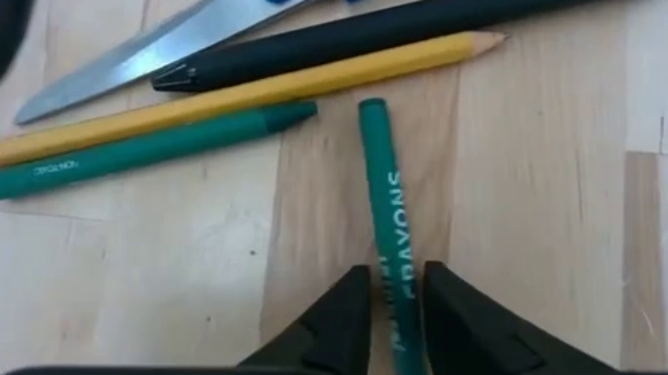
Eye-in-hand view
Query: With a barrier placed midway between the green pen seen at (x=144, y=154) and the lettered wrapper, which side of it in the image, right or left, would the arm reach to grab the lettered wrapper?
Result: Right.
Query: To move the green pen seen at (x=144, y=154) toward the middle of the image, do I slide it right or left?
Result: Right.
